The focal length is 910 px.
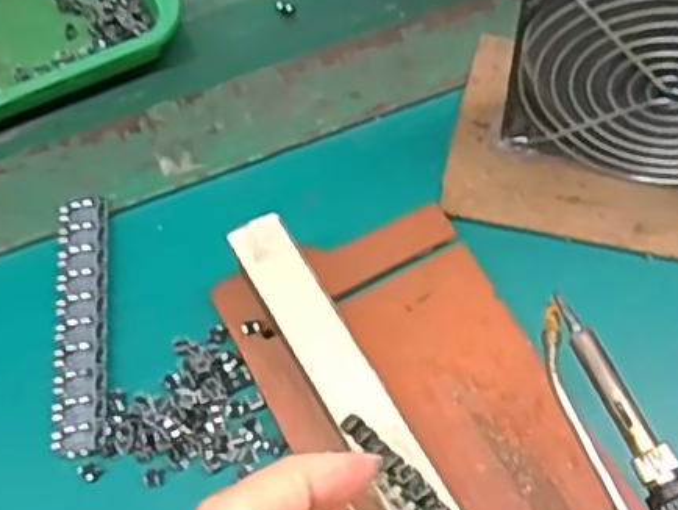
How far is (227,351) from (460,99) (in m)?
0.155

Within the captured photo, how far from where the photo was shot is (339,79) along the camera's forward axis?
42.4 cm

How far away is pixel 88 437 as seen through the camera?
0.347m

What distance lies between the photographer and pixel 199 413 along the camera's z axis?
0.347 metres

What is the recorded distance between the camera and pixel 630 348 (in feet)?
1.161

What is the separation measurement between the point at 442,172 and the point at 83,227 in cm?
15.4

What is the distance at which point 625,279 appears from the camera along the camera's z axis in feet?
1.193

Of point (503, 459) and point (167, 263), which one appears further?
point (167, 263)

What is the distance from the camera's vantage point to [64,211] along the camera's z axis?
0.396 meters

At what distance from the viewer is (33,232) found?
39.6 cm

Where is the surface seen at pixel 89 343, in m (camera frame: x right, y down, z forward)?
(-0.097, 0.035, 0.365)

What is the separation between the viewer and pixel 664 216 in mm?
377

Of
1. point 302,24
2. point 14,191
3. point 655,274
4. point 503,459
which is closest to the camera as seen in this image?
point 503,459

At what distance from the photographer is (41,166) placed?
1.352ft

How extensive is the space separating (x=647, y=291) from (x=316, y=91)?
17.2 centimetres

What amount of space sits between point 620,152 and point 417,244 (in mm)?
91

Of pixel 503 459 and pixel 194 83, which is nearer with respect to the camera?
pixel 503 459

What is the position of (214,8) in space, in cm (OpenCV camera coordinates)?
(-6.0, -12.1, 45.3)

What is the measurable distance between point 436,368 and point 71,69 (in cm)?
21.7

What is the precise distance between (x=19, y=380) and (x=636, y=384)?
0.239 m

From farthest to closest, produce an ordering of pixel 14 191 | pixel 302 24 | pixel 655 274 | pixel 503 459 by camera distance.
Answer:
pixel 302 24 → pixel 14 191 → pixel 655 274 → pixel 503 459

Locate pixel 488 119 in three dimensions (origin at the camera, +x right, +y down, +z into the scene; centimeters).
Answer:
(6.7, -6.0, 40.5)

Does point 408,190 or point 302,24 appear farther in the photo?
point 302,24
